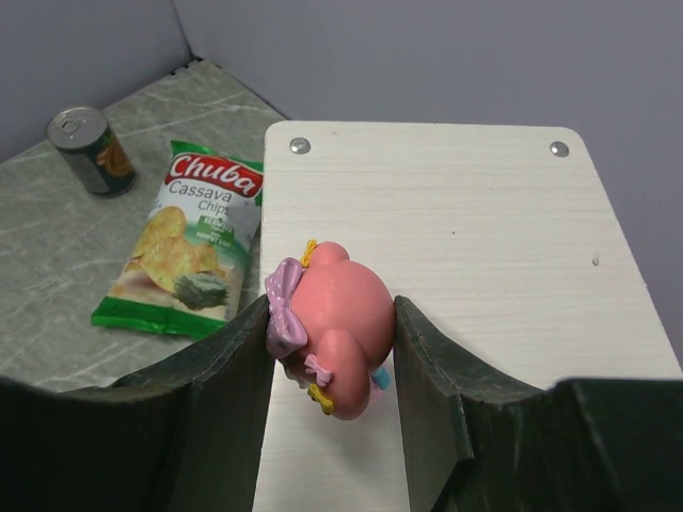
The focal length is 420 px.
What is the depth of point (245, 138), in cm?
69.3
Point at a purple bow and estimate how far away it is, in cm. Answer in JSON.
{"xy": [285, 336], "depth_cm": 12.2}
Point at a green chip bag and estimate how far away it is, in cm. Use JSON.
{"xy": [178, 283], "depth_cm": 48.6}
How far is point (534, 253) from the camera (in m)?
0.221
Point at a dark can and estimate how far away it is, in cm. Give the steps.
Position in the image: (79, 130)
Edge pixels: (71, 167), (115, 135)
Size in pixels = √((115 - 71)² + (167 - 135)²) = 54 px
Actual size ≈ 7.1 cm
Depth = focal length × actual size / size in pixels = 420 × 7.1 / 54 = 55.2 cm
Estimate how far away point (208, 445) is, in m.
0.077
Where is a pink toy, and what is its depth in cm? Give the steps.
Position in the image: (331, 328)
Edge pixels: (286, 372), (379, 279)
Size in pixels = √((379 - 286)² + (372 - 279)²) = 132 px
Actual size ≈ 4.2 cm
Depth = focal length × actual size / size in pixels = 420 × 4.2 / 132 = 13.4 cm
